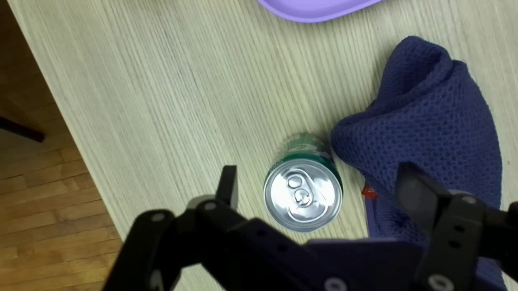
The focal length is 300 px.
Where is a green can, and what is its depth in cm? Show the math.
Location: (302, 183)
Edges: (264, 197), (337, 171)
Size in pixels = √((337 - 264)² + (197 - 171)²) = 77 px
Physical size ≈ 5.4 cm
Depth = focal length · physical size / size in pixels = 300 · 5.4 / 77 = 21.0 cm
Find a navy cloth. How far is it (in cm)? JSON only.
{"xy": [425, 125], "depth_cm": 21.3}
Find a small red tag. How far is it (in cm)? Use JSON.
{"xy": [369, 193], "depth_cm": 28.1}
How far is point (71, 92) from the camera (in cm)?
32.4
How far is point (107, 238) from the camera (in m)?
1.232
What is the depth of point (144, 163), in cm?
33.0
